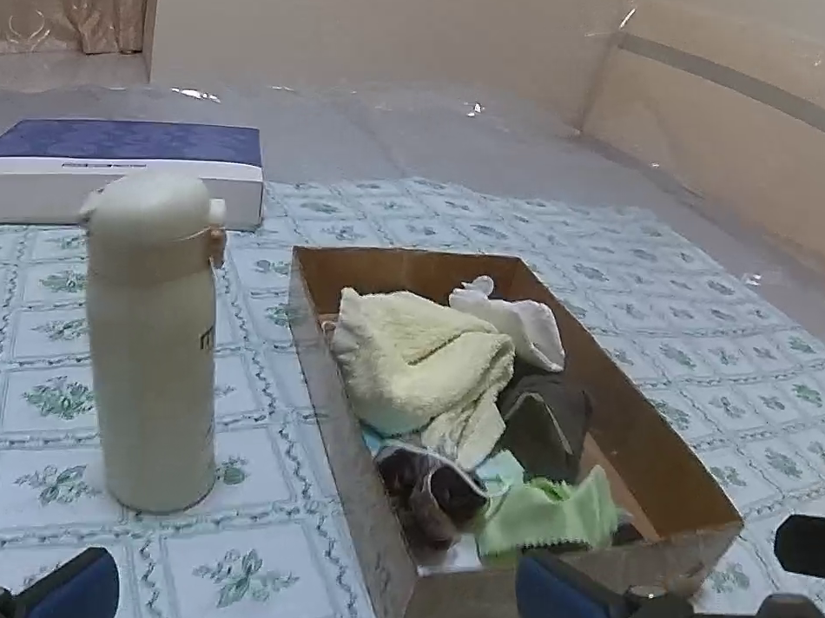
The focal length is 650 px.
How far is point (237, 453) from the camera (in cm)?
41.2
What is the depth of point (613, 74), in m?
1.57
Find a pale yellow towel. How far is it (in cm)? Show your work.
Position in the image: (425, 368)
Edge pixels: (331, 340), (495, 403)
Size in the image = √((495 - 331)² + (403 - 340)²) = 176 px
Real size ≈ 11.3 cm
Depth = focal length × real size / size in the image = 650 × 11.3 / 176 = 41.7 cm
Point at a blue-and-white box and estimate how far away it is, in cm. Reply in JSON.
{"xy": [39, 172], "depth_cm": 62.5}
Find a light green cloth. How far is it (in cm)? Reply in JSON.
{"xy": [541, 513], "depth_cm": 31.0}
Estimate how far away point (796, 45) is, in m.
1.00
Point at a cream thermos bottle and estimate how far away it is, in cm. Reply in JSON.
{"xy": [155, 226], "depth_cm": 27.4}
